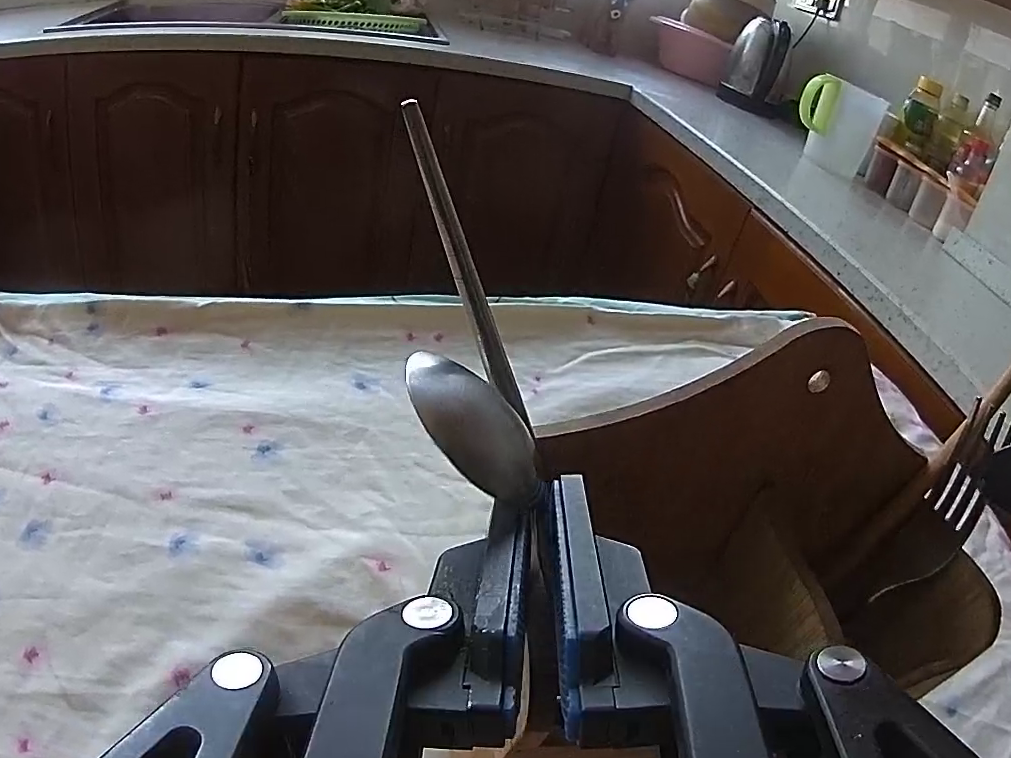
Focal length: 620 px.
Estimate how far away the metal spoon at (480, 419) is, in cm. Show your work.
Real span ≈ 1.3 cm
Edge pixels: (445, 455), (502, 398)
Apparent span = sqrt((502 - 445)^2 + (455 - 398)^2) = 81 px
Depth = focal length * real span / apparent span = 620 * 1.3 / 81 = 10.0 cm
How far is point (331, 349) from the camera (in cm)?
36.4
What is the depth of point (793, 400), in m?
0.15
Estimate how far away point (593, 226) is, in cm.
124.3
